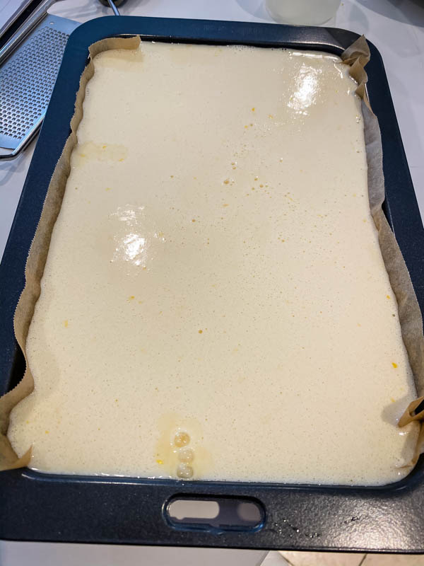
<question>Actual length of the tray handle cutout, please. (in centimetres) Answer in JSON.</question>
<answer>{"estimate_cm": 7.2}</answer>
<question>From this photo, how wide is the cluster of small bubbles near (184, 455)? (in centimetres) Answer in JSON.</question>
<answer>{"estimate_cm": 1.1}</answer>
<question>Tell me the distance between the tray handle cutout near (214, 513) and the cluster of small bubbles near (184, 455). (in centimetres) Answer in JSON.</question>
<answer>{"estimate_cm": 4.6}</answer>
<question>Give me the depth of the tray handle cutout. (in centimetres) Answer in JSON.</question>
<answer>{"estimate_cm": 46.3}</answer>
